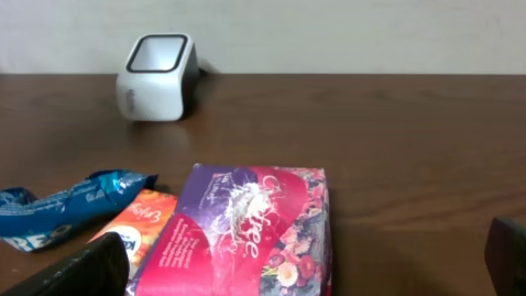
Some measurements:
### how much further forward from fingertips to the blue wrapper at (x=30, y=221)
Approximately 5.7 inches

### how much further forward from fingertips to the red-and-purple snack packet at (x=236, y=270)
Approximately 3.5 inches

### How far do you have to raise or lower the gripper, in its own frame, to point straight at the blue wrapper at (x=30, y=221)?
Down 4.3 inches

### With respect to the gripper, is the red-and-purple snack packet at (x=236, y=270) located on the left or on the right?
Left

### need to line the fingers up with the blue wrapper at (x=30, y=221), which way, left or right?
Left

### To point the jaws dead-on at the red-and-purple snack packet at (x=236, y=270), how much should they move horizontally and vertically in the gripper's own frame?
Left 1.5 inches, down 3.9 inches

